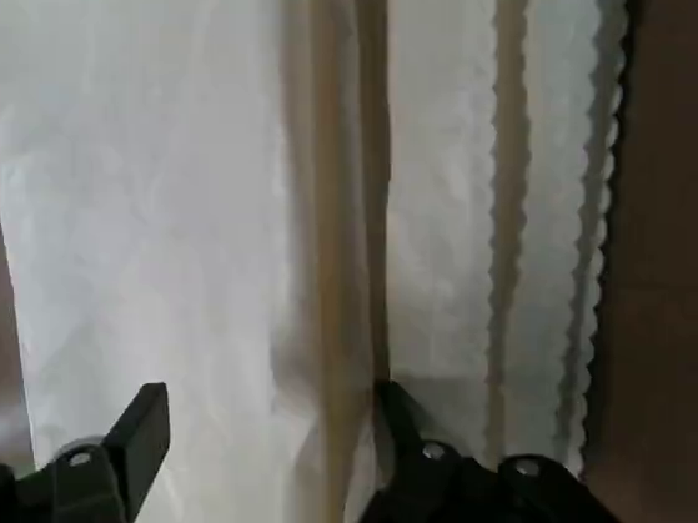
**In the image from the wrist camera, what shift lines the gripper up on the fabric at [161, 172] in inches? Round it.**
2 inches to the left, 3 inches up

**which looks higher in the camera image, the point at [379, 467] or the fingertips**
the fingertips

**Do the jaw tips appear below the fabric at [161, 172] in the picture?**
yes

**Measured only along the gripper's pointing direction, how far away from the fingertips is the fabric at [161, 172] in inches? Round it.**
around 3 inches

